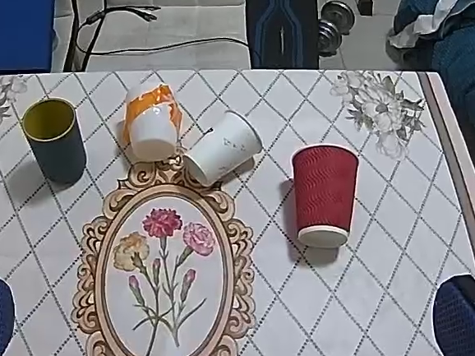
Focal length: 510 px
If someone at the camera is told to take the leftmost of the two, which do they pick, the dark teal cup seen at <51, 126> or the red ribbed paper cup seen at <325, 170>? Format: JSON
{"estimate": "the dark teal cup"}

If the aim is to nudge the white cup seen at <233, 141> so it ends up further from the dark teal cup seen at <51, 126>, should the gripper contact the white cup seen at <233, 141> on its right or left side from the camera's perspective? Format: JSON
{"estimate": "left"}

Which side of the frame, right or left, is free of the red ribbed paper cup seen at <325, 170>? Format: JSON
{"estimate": "left"}

